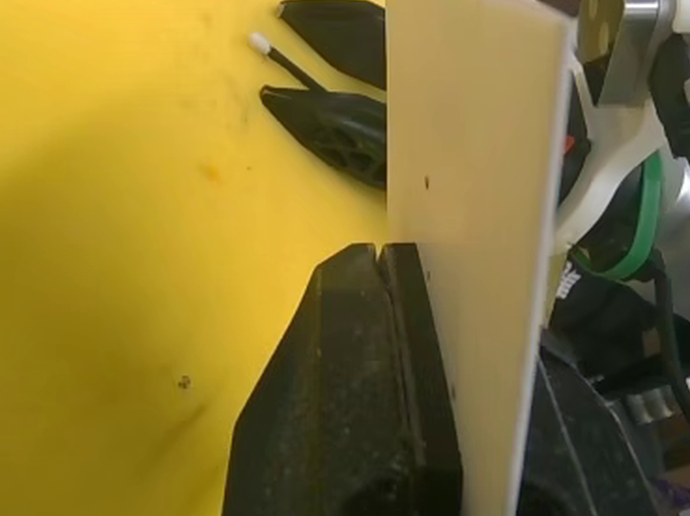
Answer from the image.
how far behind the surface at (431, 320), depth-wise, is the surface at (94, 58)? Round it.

4in

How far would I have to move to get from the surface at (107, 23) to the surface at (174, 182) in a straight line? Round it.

2in

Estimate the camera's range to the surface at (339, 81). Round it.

10in

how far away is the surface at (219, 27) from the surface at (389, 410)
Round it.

7in

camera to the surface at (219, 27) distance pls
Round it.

9in

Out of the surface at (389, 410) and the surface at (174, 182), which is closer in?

the surface at (389, 410)

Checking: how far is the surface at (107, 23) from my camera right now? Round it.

7in

